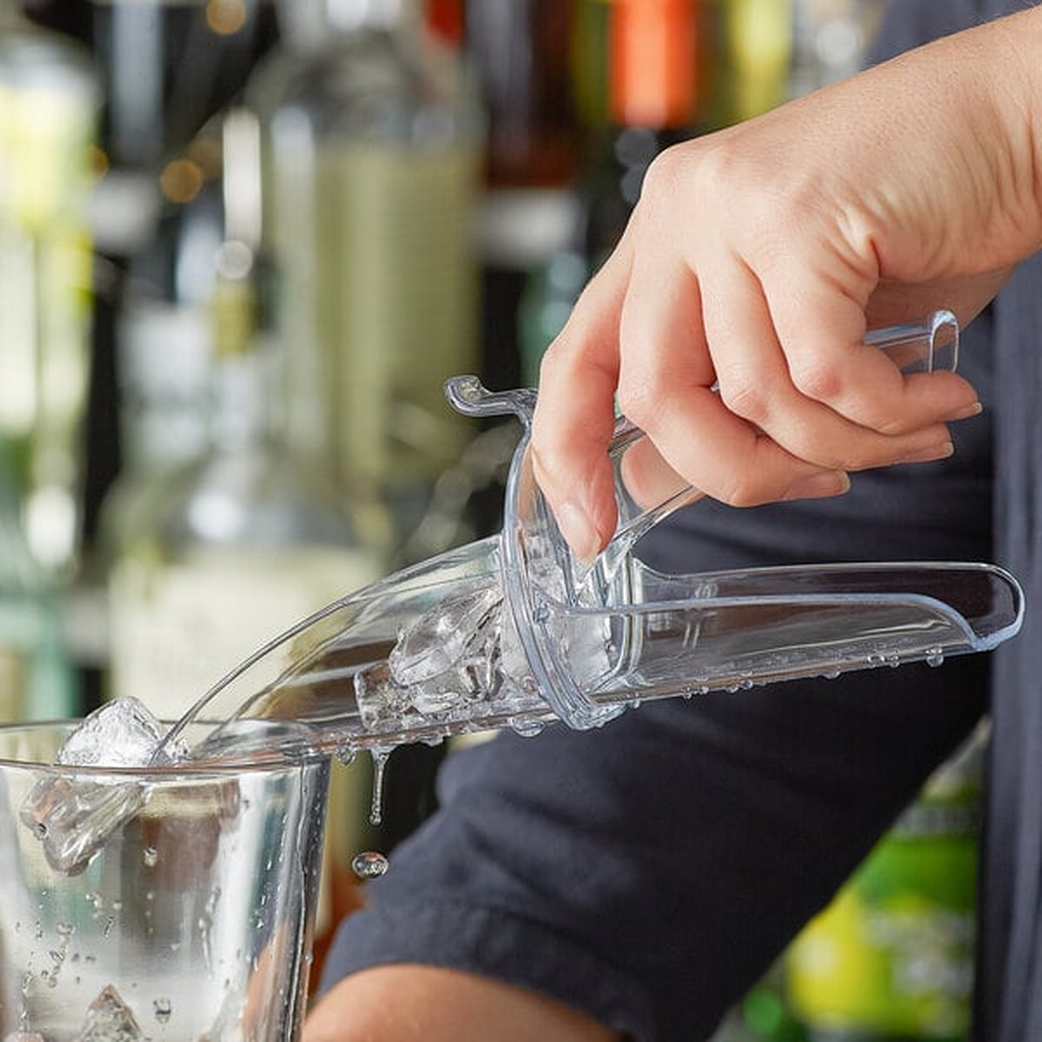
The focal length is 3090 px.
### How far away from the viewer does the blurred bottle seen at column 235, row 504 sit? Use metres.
1.427m

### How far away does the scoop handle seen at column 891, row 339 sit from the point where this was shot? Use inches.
28.5in

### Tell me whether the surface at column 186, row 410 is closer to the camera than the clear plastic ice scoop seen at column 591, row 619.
nope

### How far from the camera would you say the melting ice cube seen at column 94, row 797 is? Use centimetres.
72.1cm

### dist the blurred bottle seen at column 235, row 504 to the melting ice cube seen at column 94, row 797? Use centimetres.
71.1cm

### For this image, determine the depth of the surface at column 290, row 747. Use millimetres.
751mm

